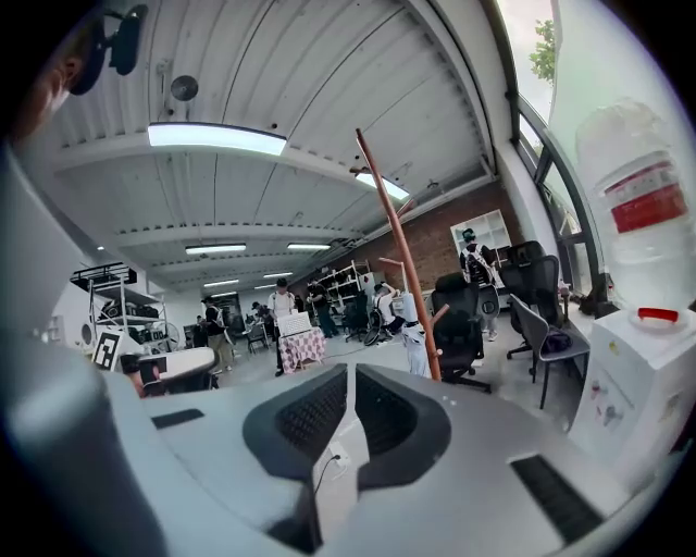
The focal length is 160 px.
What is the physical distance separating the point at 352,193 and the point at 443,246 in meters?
2.278

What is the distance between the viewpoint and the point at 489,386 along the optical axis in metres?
1.012

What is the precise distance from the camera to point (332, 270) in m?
5.626

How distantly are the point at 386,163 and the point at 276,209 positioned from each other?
206.8cm

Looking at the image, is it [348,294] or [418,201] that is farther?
[348,294]

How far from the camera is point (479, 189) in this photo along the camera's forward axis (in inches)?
100.72

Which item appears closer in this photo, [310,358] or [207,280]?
[310,358]

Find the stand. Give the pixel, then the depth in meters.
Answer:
[406, 256], 0.532 meters

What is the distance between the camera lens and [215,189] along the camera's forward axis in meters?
1.745

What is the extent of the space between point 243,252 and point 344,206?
3090 mm

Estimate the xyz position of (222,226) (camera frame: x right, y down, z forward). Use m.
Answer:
(-2.498, -1.103, 2.614)

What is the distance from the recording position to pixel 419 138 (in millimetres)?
1727

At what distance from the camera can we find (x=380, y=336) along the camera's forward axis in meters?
3.507

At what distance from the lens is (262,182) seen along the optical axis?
6.474 feet

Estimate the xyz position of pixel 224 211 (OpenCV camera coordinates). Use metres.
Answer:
(-2.166, -1.233, 2.267)

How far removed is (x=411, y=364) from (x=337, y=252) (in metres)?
5.174

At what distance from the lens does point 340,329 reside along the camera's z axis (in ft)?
17.645

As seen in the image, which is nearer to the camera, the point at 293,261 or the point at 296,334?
the point at 296,334
